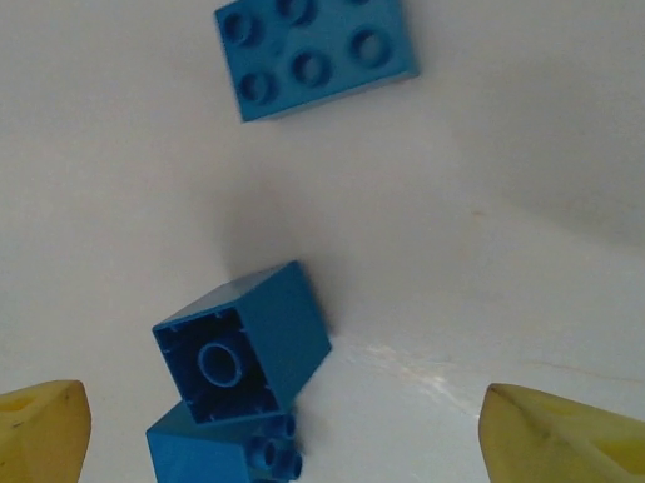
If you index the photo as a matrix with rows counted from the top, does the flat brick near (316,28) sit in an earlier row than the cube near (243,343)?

Yes

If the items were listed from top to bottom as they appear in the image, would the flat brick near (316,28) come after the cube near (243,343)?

No

